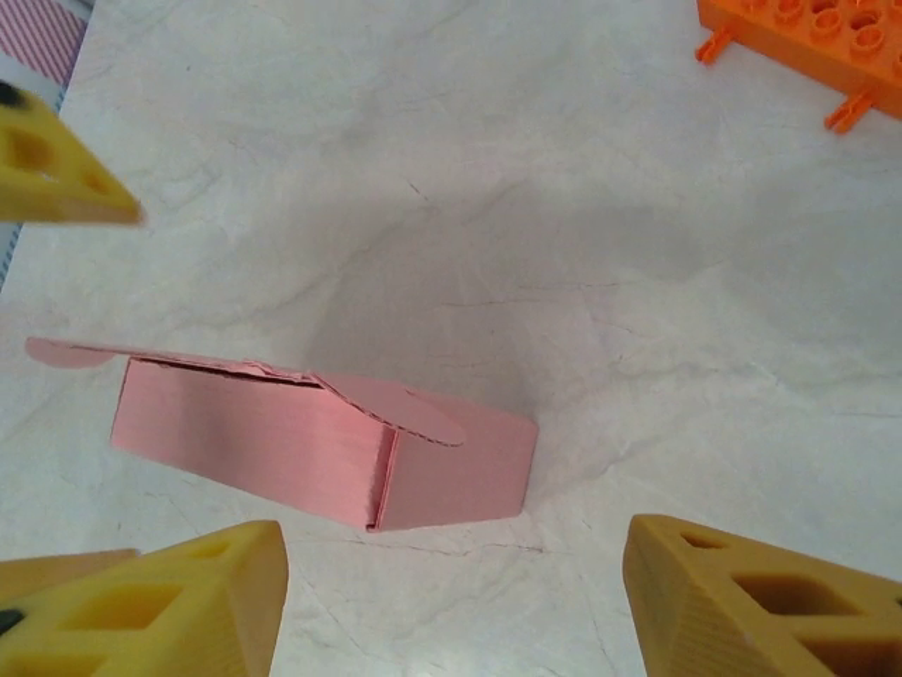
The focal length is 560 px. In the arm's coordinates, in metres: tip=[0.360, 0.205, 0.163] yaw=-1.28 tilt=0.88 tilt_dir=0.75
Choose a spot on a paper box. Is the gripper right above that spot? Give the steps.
Paper box: pixel (371, 454)
Going straight down, the gripper lands at: (635, 527)
Error right in the image ≈ -0.052 m
Error up in the image ≈ 0.023 m
Image right, in the arm's axes = (cos(yaw), sin(yaw)) = (cos(-1.28), sin(-1.28)) = (0.287, -0.958)
Image up, in the arm's axes = (-sin(yaw), cos(yaw)) = (0.958, 0.287)
Move = error right × image right + error up × image up = -0.052 × (0.287, -0.958) + 0.023 × (0.958, 0.287) = (0.007, 0.056) m
New position = tip + move = (0.360, 0.205) + (0.007, 0.056) = (0.367, 0.261) m
Distance to move = √(0.007² + 0.056²) = 0.056 m
Lined up (within 0.02 m)? 0.056 ≥ 0.02, so no
